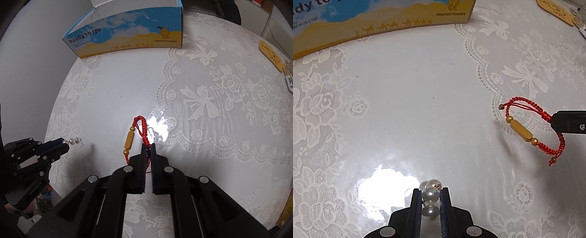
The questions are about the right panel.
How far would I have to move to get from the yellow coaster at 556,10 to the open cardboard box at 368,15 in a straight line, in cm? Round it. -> 58 cm.
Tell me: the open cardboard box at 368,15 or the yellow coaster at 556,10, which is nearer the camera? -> The open cardboard box.
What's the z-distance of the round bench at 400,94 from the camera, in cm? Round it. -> 24 cm.
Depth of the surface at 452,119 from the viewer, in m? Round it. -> 0.23 m.
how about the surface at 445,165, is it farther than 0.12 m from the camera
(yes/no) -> Yes.
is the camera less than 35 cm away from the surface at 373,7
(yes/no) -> Yes.
